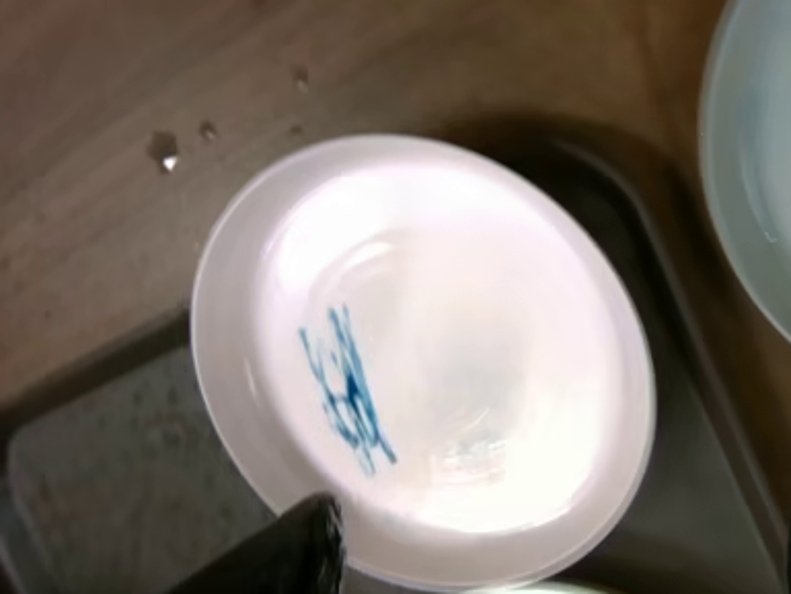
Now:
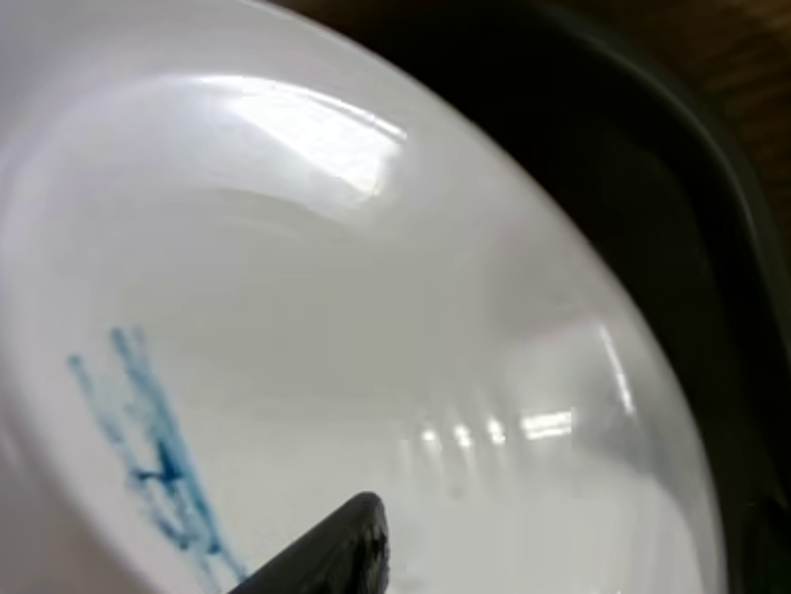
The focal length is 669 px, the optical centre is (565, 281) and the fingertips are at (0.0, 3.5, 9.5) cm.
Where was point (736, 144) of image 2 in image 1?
[636, 189]
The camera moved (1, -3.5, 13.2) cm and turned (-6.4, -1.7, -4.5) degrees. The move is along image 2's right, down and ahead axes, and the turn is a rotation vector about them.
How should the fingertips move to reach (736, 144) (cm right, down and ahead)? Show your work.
In image 1: (636, 189)
Lens distortion: small
Without the rotation = (636, 189) rotated by (6.4, 1.7, 4.5) degrees = (668, 118)
Disparity in x = 668 - 736 = -68 px
Pixels from centre = 668 - 565 = 103 px
Depth = (focal length * move right - pixels from centre * move ahead) / disparity = (669 * 1 - 103 * 13.2) / (-68) = (669 - 1359.6) / (-68) = -690.6 / (-68) = 10.2 cm
Right of the camera = (x - centre x) * depth / focal length = (736 - 565) * 10.2 / 669 = 2.6 cm
Down from the camera = (y - centre y) * depth / focal length = (144 - 281) * 10.2 / 669 = -2.1 cm
From the fingertips = (right, down, depth) - fingertips = (2.6, -2.1, 10.2) - (0.0, 3.5, 9.5) = (2.6, -5.6, 0.7) cm
Is that point where the fingertips would close? no
